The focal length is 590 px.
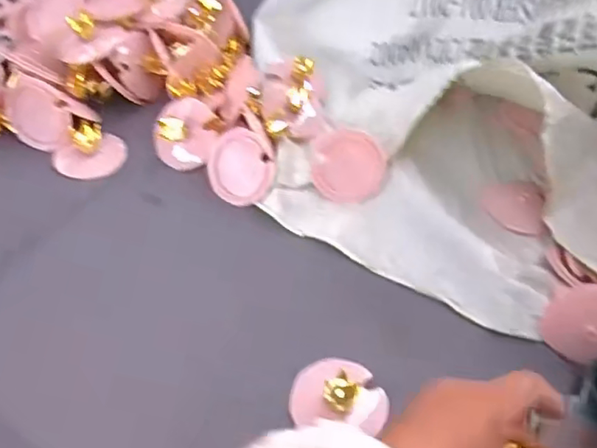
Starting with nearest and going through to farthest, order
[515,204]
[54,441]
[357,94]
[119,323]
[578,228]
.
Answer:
[54,441]
[119,323]
[578,228]
[515,204]
[357,94]

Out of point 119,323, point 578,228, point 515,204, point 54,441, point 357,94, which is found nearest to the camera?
point 54,441

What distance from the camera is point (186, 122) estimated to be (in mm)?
627

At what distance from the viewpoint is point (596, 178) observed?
0.59 m

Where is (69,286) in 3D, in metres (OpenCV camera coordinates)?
(-0.205, 0.056, 0.525)

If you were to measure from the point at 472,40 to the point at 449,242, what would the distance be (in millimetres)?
293

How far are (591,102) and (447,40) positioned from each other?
0.635ft

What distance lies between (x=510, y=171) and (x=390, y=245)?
8.40 inches

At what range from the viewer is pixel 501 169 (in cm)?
68.9

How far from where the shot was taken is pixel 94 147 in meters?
0.61

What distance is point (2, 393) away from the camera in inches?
18.81

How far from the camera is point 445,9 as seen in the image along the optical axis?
73.1cm

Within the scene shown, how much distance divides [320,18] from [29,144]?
0.40 metres

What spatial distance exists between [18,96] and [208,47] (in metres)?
0.21

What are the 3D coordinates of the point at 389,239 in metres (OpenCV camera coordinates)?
(0.090, 0.015, 0.579)

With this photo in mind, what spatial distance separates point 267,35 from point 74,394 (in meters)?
0.50

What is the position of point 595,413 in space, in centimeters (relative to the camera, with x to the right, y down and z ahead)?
(24.0, 15.3, 47.2)

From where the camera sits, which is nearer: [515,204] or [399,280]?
[399,280]

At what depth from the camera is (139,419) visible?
0.50 m

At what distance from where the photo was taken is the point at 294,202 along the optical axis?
59.9cm

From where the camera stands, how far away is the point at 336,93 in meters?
0.72

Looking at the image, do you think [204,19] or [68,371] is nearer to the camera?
[68,371]

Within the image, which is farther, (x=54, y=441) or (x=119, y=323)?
(x=119, y=323)
